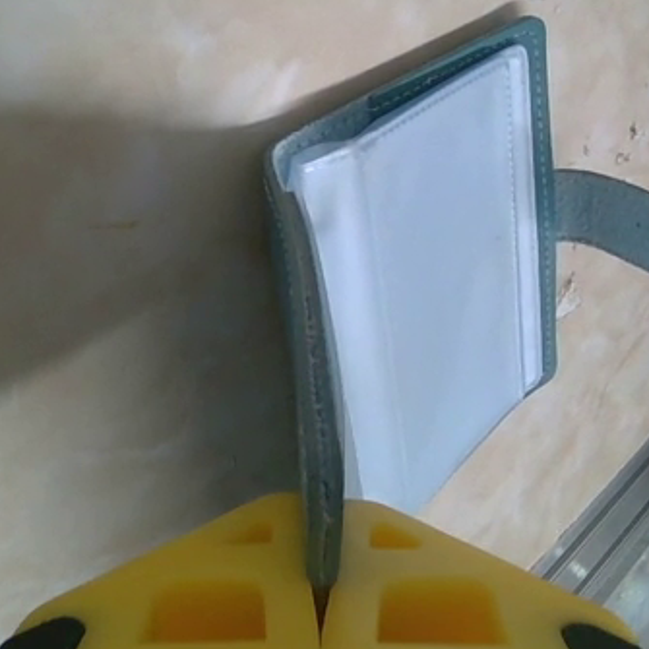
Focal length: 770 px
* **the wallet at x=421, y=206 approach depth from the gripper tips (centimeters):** 7.0
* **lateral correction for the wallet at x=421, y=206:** right
